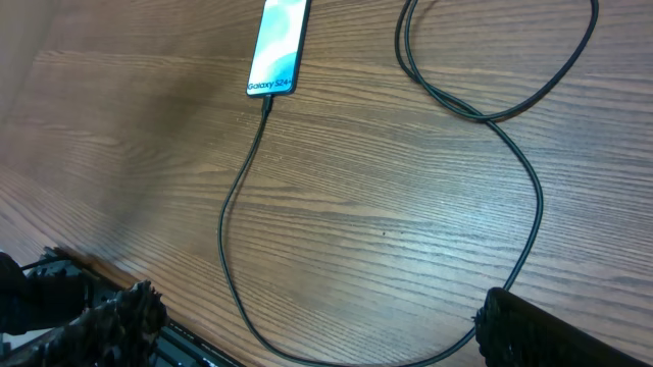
> Work out which of the spot at (107, 109) and the spot at (636, 124) is closer to the camera.
the spot at (636, 124)
> Please report the distance between the lens and the spot at (472, 31).
0.347 meters
> please estimate depth for the spot at (103, 180)
0.561 meters
